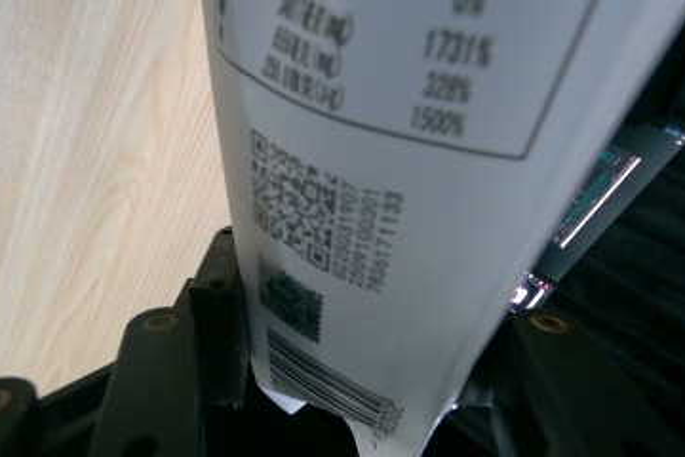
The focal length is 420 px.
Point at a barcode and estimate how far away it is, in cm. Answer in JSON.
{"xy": [305, 379], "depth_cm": 8.6}
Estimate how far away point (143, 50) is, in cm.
20.5
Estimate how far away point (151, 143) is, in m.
0.248
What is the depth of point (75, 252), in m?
0.247
